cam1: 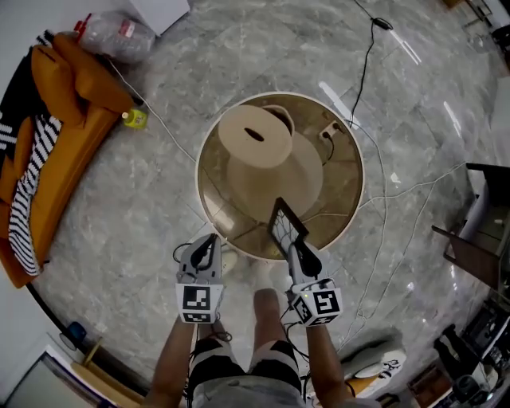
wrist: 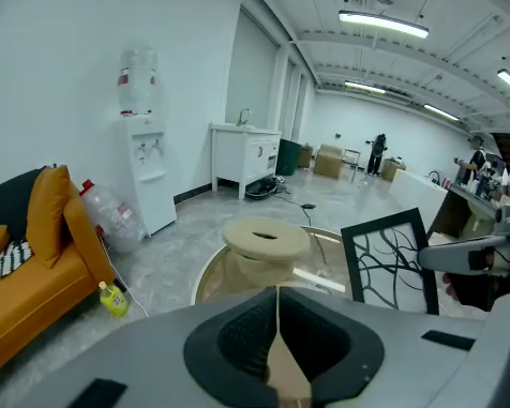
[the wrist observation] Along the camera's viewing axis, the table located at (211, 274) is 0.43 m out.
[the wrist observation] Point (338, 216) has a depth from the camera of 1.79 m.
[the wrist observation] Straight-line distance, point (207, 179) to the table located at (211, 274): 1.76 m.
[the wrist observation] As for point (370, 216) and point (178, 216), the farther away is point (370, 216).
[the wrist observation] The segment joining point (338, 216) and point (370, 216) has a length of 0.55 m.
